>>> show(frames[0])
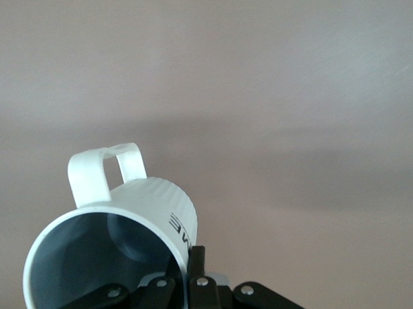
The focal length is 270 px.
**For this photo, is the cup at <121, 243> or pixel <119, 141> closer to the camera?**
the cup at <121, 243>

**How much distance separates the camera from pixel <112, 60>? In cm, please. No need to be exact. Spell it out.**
thirty-nine centimetres

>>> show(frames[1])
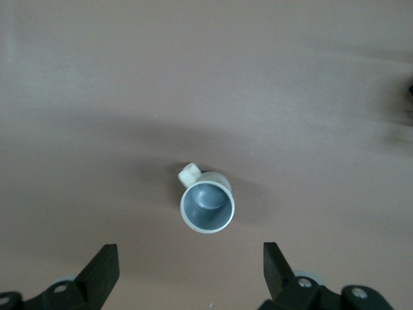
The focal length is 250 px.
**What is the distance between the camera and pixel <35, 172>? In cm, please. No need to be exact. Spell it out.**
fifty centimetres

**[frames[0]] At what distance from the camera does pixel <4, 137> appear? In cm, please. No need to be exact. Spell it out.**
forty-four centimetres

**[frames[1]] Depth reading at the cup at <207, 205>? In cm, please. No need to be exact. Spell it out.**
forty-seven centimetres

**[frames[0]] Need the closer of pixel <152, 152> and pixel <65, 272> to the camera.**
pixel <65, 272>

